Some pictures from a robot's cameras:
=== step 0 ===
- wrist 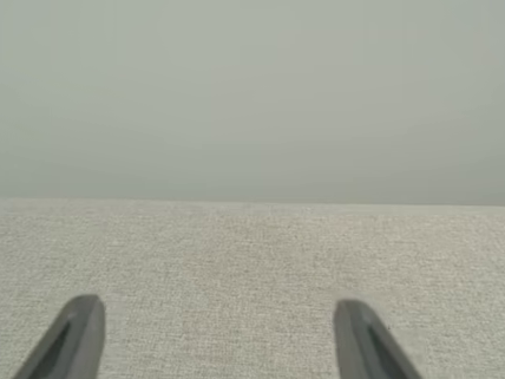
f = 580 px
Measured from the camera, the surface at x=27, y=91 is 65 cm away.
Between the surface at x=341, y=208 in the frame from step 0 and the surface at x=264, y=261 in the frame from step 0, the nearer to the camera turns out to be the surface at x=264, y=261 in the frame from step 0.
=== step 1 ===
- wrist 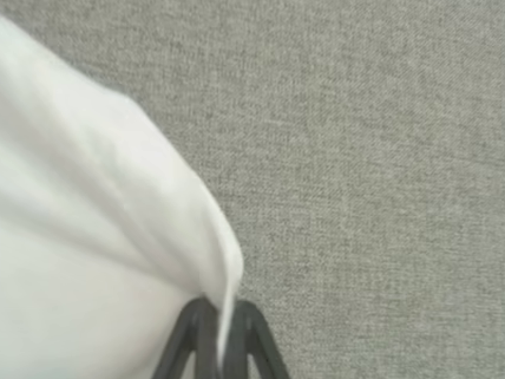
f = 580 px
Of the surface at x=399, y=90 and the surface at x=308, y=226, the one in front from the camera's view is the surface at x=308, y=226.
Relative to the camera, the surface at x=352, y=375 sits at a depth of 16 cm.
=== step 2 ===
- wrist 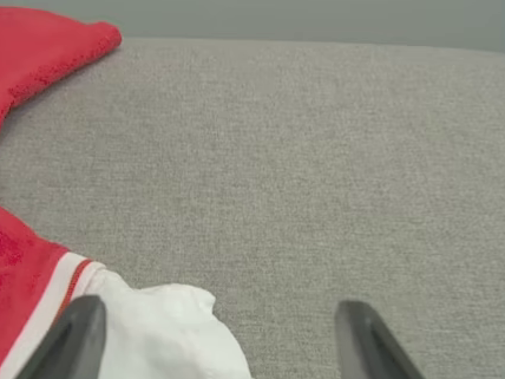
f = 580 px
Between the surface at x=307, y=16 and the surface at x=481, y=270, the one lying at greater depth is the surface at x=307, y=16.
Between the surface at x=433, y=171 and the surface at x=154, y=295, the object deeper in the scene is the surface at x=433, y=171.
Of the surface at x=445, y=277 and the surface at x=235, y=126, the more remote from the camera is the surface at x=235, y=126.
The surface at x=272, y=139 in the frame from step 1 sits 17 cm from the camera.
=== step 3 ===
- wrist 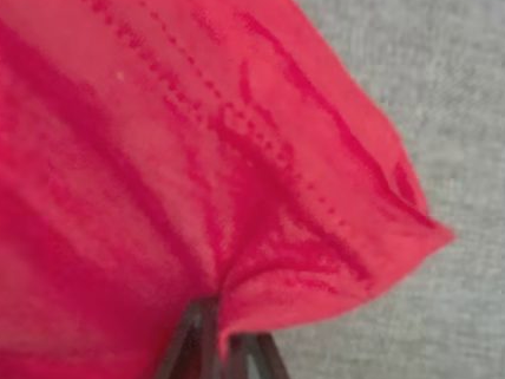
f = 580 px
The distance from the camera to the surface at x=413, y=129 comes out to 11 cm.
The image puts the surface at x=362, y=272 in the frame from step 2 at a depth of 25 cm.
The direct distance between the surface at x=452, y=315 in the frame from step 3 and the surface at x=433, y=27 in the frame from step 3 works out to 5 cm.
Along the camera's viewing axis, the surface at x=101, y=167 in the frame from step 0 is 69 cm out.
